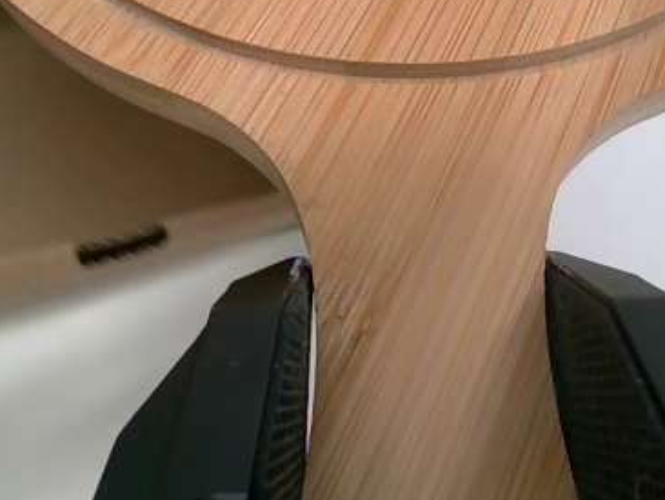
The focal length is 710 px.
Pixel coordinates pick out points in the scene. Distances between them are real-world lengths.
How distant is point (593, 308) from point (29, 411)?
6.15 inches

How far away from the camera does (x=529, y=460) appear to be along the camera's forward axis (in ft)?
0.282

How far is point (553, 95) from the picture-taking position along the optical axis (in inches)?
4.18

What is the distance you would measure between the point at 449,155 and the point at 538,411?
0.125 ft

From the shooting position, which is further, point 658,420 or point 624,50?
point 624,50

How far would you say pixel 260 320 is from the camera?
0.077 m

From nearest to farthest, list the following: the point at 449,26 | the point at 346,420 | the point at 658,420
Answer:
1. the point at 658,420
2. the point at 346,420
3. the point at 449,26

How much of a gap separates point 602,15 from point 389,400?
0.070 metres

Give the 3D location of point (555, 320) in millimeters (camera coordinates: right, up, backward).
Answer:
(28, -9, -90)

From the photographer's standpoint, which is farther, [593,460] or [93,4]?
[93,4]

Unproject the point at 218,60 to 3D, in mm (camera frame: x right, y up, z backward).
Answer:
(-18, 30, -113)

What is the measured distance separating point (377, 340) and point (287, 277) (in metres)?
0.014

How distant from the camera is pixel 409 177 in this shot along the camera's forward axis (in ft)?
0.334

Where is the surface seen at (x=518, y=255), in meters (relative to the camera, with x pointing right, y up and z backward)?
(0.025, -0.001, -0.096)

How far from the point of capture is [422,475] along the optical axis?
0.281ft

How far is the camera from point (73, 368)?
0.640ft

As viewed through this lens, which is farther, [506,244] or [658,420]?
[506,244]

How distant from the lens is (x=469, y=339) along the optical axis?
0.302 ft

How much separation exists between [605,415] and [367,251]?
3.8 centimetres

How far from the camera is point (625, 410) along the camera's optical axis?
6.8 centimetres

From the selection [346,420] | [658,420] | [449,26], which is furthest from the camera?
[449,26]

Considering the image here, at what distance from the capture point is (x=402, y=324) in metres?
0.093
